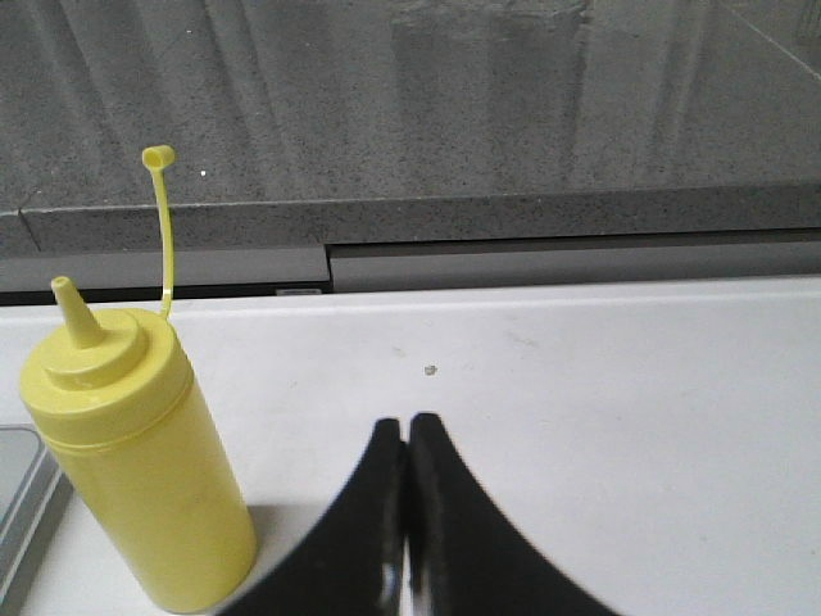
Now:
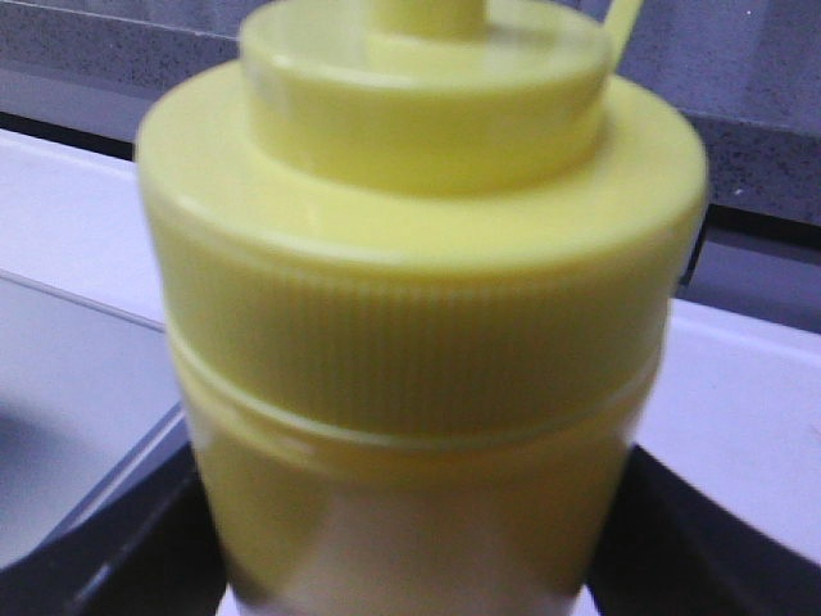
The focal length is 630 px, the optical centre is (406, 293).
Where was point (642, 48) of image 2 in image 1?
[262, 148]
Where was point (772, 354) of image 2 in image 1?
[378, 314]
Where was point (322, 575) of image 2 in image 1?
[108, 481]
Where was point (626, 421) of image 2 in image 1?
[188, 409]
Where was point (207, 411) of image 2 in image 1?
[59, 451]
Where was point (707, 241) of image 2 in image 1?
[331, 260]
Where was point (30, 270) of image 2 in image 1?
out of view
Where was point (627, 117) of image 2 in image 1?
[163, 321]
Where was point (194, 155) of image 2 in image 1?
[32, 389]
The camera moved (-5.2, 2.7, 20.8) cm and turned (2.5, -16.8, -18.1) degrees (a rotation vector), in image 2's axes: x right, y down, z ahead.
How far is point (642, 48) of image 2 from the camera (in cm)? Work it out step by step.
Match in image 1: (262, 148)
Lens distortion: small
With the camera's turn undone = (262, 148) rotated by (-2.5, 16.8, 18.1) degrees = (493, 170)
Shift in x = 493 - 642 = -149 px
Pixels from centre = 493 - 406 = 87 px
Depth = (focal length · move right - pixels from centre · move ahead) / shift = (630 · (-5.2) - 87 · 20.8) / (-149) = (-3276 - 1809.6) / (-149) = -5085.6 / (-149) = 34.1 cm
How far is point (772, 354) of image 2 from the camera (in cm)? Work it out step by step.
Match in image 1: (378, 314)
Lens distortion: small
With the camera's turn undone = (378, 314) rotated by (-2.5, 16.8, 18.1) degrees = (553, 362)
Shift in x = 553 - 772 = -219 px
Pixels from centre = 553 - 406 = 147 px
Depth = (focal length · move right - pixels from centre · move ahead) / shift = (630 · (-5.2) - 147 · 20.8) / (-219) = (-3276 - 3057.6) / (-219) = -6333.6 / (-219) = 28.9 cm
